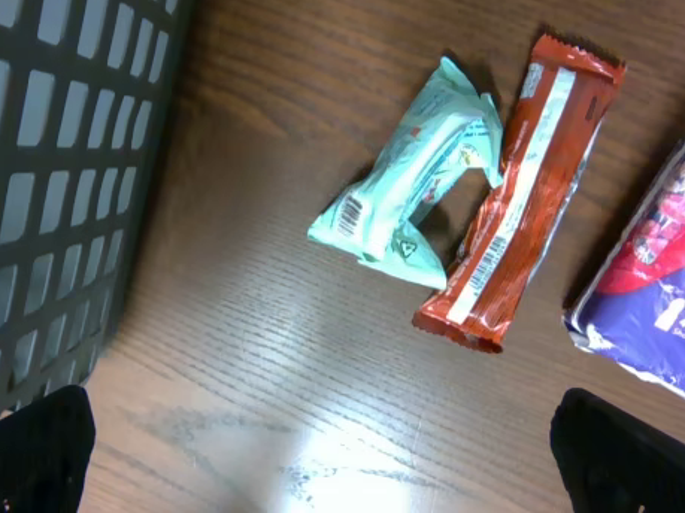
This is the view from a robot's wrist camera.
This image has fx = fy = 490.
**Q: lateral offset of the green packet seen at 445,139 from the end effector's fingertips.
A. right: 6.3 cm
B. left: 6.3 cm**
A.

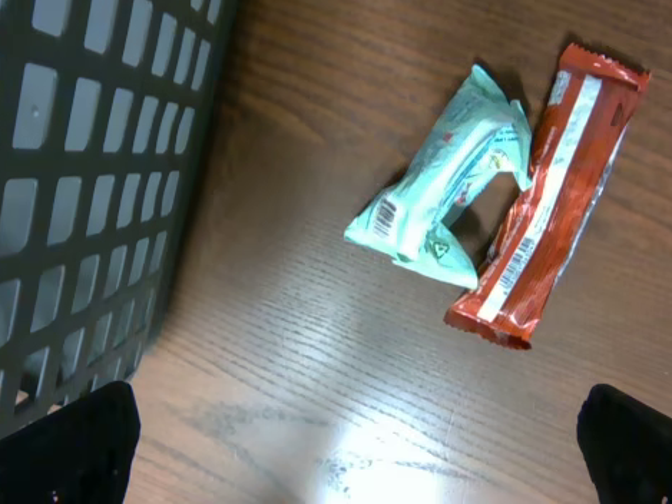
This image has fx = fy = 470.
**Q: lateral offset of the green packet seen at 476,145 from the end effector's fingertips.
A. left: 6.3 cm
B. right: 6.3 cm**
B.

